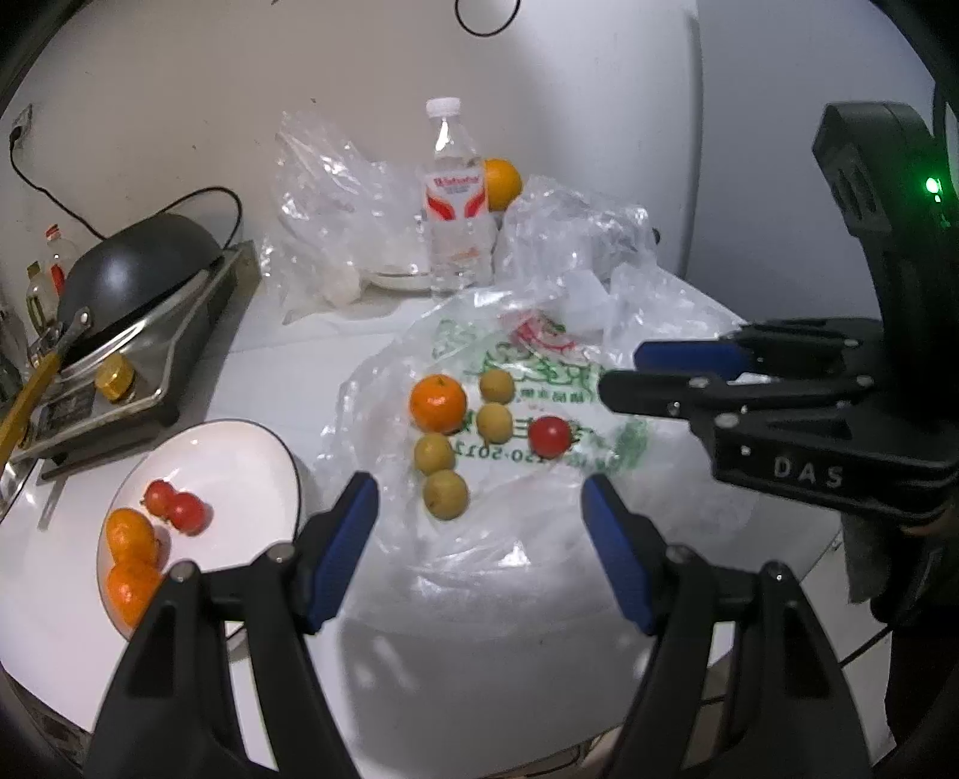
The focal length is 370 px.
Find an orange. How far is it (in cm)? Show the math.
Location: (437, 398)
Opposite edges: (409, 404), (466, 404)
Span in the image = 466 - 409 = 57 px
Actual span ≈ 3.8 cm
Distance = focal length * actual span / span in the image = 370 * 3.8 / 57 = 24.7 cm
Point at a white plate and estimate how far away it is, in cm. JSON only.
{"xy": [231, 464], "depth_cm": 21.6}
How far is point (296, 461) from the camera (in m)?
0.24
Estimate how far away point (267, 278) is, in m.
0.35
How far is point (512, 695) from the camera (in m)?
0.12
